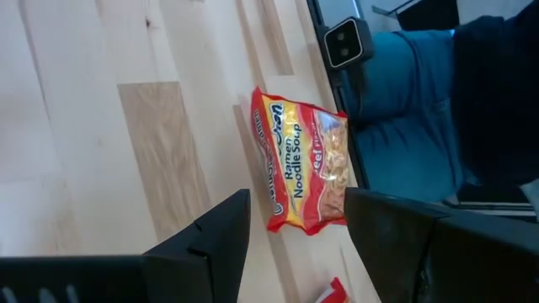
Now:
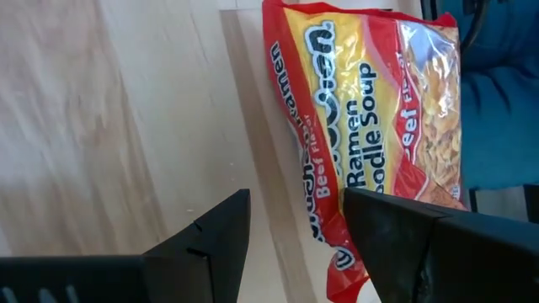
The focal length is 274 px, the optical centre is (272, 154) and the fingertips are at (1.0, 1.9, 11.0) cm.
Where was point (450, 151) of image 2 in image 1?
[341, 177]
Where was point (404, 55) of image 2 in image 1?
[317, 124]
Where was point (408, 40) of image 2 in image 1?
[319, 119]
